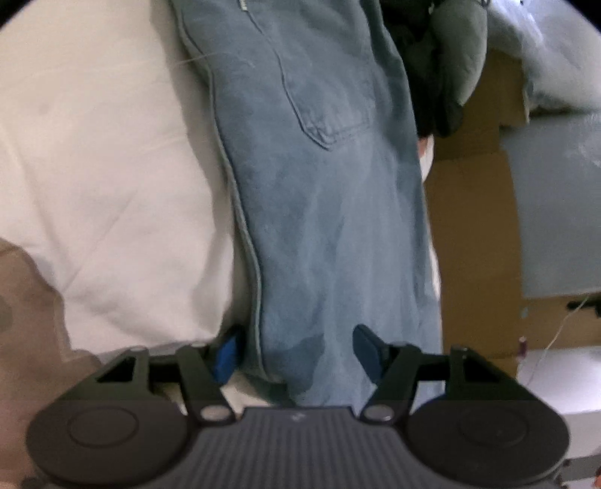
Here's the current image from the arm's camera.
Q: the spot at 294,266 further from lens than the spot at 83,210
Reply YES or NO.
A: YES
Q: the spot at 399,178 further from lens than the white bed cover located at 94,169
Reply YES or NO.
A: YES
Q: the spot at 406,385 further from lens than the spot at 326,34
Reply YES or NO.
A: NO
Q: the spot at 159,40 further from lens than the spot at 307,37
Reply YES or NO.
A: NO
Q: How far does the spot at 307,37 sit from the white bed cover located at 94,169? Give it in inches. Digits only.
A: 7.0
